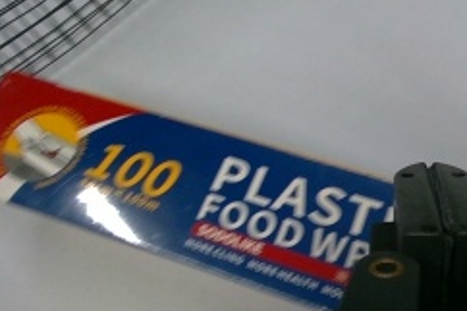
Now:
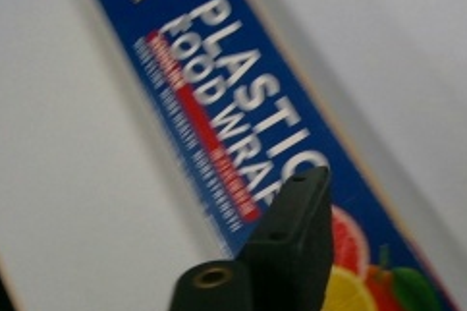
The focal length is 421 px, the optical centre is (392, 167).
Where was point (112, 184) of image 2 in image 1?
out of view
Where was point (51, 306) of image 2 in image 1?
out of view
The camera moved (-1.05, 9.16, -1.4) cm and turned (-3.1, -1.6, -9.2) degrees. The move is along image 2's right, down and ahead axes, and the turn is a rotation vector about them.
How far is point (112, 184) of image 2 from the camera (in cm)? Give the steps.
Same point in image 1: out of view, so can't triangulate
Depth by eye ≈ 19.5 cm
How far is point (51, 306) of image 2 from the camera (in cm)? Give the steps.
Same point in image 1: out of view, so can't triangulate
Depth by eye ≈ 17.9 cm
